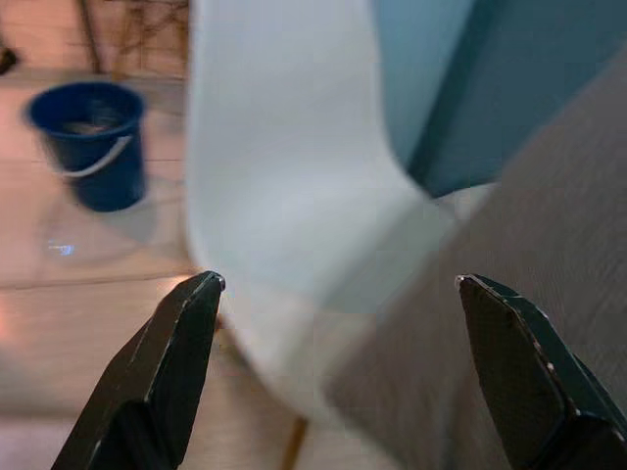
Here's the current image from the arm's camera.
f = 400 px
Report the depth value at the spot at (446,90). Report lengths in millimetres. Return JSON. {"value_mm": 787}
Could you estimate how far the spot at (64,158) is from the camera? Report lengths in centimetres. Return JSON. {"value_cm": 98.8}
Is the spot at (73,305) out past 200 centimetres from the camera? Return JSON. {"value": false}
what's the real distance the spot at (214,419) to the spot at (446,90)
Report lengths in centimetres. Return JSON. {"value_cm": 82.2}
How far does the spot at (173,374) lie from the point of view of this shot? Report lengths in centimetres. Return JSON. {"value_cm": 7.6}
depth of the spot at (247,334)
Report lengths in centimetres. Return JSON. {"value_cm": 46.9}
